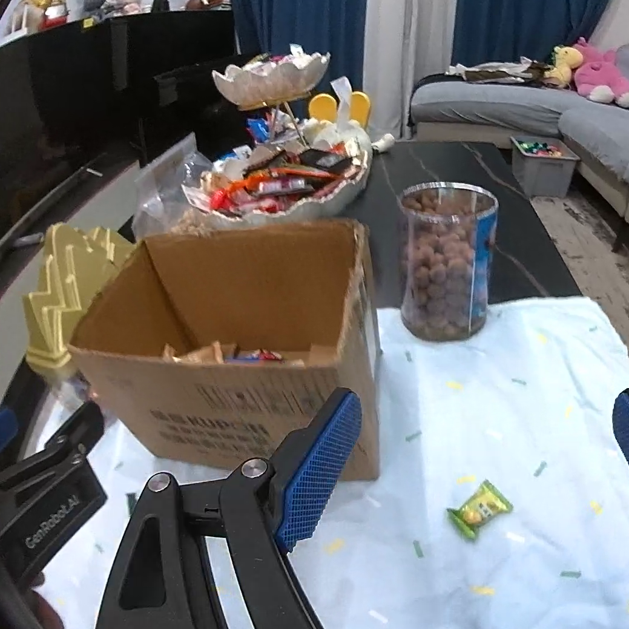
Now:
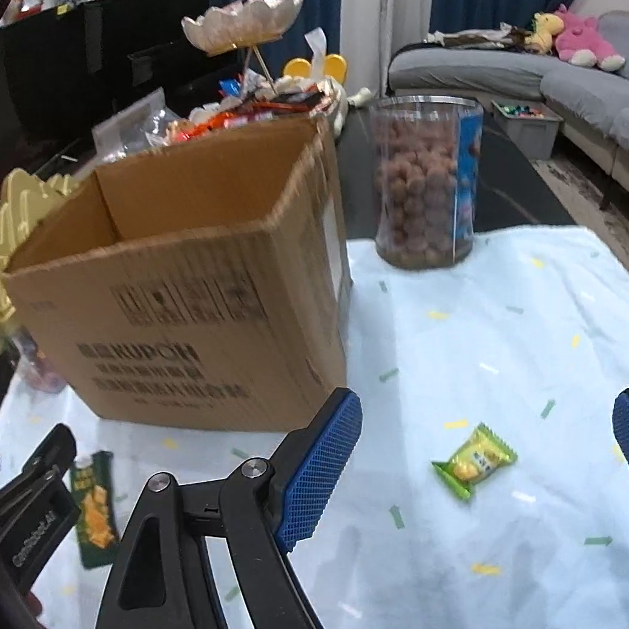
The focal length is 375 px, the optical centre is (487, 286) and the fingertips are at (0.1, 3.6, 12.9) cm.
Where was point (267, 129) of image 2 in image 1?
[310, 227]
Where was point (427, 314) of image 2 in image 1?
[446, 384]
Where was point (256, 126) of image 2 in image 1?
[296, 213]
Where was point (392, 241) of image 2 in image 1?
[416, 316]
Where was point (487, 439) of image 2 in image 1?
[490, 493]
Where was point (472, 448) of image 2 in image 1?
[478, 500]
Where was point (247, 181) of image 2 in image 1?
[292, 269]
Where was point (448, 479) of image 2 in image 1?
[458, 522]
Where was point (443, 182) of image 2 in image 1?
[462, 272]
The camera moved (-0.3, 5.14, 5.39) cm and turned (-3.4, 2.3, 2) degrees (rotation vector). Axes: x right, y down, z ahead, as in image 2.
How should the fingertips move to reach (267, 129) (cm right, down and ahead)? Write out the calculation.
Same point in image 1: (310, 227)
Lens distortion: too large to triangulate
Depth by eye ≈ 20.6 cm
Right of the camera ≈ -15.0 cm
Down from the camera ≈ -10.7 cm
Offset = (right, down, depth) − fingertips = (-15.0, -10.7, 20.6) − (0.1, 3.6, 12.9) = (-15.1, -14.3, 7.7) cm
Between the fingers? no
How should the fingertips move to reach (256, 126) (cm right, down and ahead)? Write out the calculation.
Same point in image 1: (296, 213)
Lens distortion: too large to triangulate
Depth by eye ≈ 20.3 cm
Right of the camera ≈ -15.8 cm
Down from the camera ≈ -11.0 cm
Offset = (right, down, depth) − fingertips = (-15.8, -11.0, 20.3) − (0.1, 3.6, 12.9) = (-15.9, -14.6, 7.4) cm
Between the fingers? no
